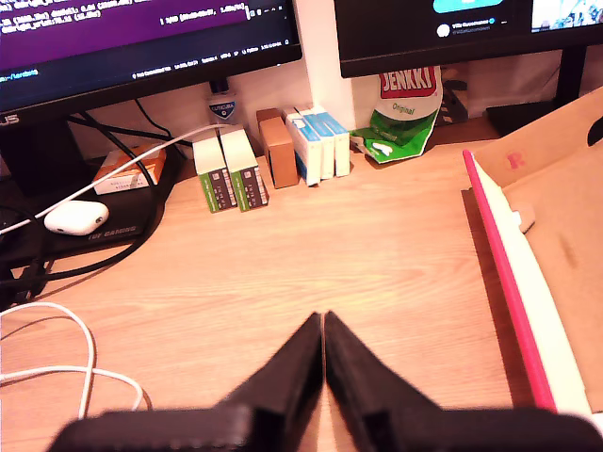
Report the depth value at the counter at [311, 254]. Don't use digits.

Thirty-eight centimetres

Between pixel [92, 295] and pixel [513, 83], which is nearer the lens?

Pixel [92, 295]

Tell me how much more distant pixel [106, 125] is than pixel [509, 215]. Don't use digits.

Twenty-one centimetres

